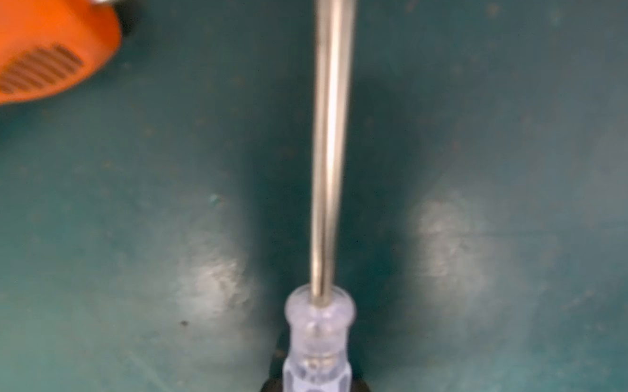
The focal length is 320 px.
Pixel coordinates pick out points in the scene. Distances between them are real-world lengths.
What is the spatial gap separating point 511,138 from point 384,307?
1.97 inches

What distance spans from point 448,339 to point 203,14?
3.89 inches

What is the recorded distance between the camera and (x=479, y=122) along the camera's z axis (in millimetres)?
72

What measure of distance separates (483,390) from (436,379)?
0.59 inches

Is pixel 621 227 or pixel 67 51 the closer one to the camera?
pixel 67 51

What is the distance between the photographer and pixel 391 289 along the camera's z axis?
3.45 inches

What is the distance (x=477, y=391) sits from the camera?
9.8cm

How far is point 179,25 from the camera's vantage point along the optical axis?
6.4cm

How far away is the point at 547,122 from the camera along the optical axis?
7.2 centimetres

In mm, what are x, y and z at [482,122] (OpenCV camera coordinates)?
(36, -14, 72)

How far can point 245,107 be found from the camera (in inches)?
2.76

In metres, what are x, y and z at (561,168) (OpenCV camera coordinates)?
(0.056, -0.005, 0.075)

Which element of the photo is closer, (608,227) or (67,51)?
(67,51)

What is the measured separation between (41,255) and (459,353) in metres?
0.122

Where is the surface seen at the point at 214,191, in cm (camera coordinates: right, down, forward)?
(-2.5, -0.1, 7.8)

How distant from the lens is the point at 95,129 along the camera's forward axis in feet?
0.234

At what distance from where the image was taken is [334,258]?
0.083 m

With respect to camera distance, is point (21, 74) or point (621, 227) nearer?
point (21, 74)

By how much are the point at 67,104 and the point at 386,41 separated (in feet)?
0.227

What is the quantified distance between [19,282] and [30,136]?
0.140ft

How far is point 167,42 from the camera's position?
0.214 feet
